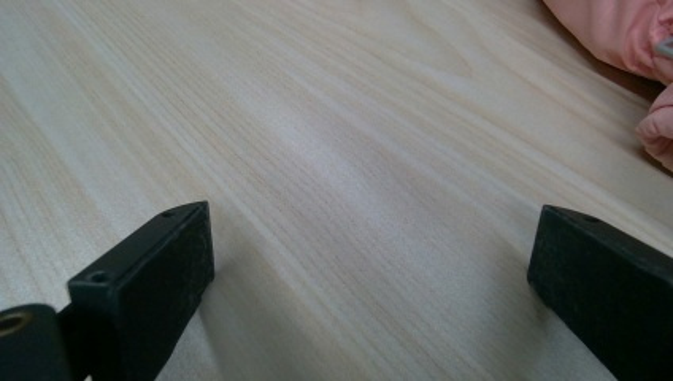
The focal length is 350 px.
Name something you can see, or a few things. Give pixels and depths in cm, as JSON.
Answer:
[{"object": "pink glove", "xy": [627, 40], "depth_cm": 11.8}]

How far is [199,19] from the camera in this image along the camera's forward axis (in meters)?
0.151

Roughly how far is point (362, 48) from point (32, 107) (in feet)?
0.420

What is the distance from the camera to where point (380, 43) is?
0.143 m

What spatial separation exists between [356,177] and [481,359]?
62 millimetres

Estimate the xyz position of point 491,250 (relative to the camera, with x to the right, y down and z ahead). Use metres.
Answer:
(0.046, 0.018, 0.102)

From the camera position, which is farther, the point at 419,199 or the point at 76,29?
the point at 76,29

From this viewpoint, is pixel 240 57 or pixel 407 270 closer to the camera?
pixel 407 270

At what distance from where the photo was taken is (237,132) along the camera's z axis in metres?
0.122

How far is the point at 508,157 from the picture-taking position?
0.383 ft

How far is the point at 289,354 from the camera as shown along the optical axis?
8.9 centimetres

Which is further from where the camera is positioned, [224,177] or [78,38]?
[78,38]

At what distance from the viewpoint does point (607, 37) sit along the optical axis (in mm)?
123

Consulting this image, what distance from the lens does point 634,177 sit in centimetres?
11.3

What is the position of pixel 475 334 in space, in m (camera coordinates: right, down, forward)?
(0.037, 0.038, 0.091)

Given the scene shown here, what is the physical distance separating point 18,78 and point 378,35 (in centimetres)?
14.4

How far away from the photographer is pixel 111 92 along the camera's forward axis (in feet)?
0.429
